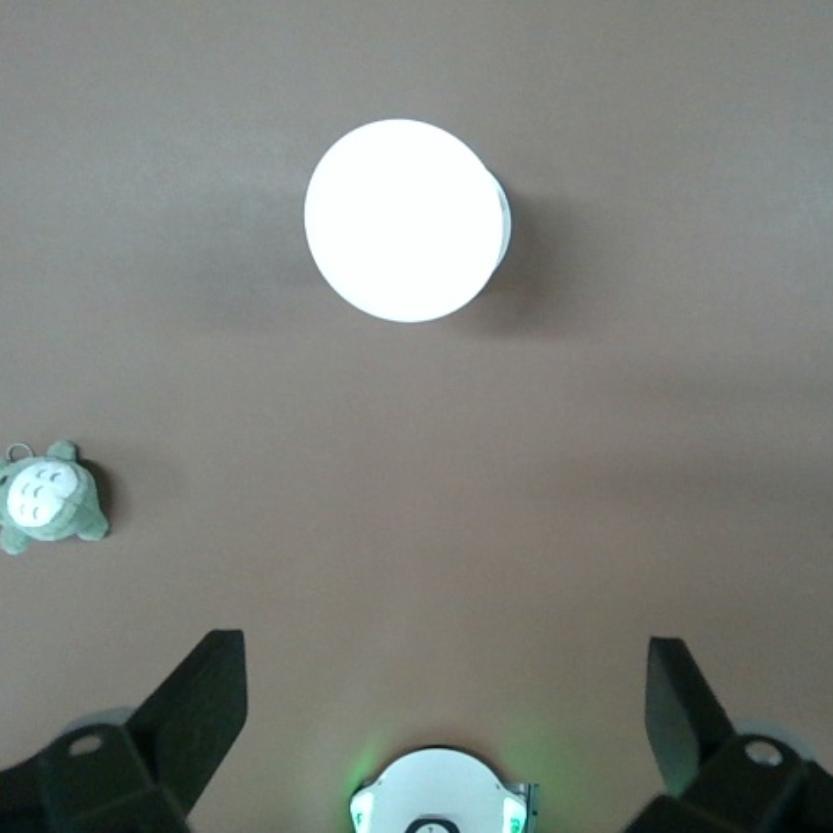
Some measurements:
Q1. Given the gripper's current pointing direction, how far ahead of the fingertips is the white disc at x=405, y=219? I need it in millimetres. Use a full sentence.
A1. Counting only the direction the gripper points, the white disc at x=405, y=219 is ahead of the jaw tips by 243 mm.

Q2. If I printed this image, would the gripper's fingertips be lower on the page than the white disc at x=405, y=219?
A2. Yes.

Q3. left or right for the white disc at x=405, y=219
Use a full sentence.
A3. To center on the white disc at x=405, y=219, the arm must translate left.

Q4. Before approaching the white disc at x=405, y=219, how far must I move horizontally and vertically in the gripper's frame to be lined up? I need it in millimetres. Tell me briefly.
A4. Shift 38 mm left and 156 mm up.

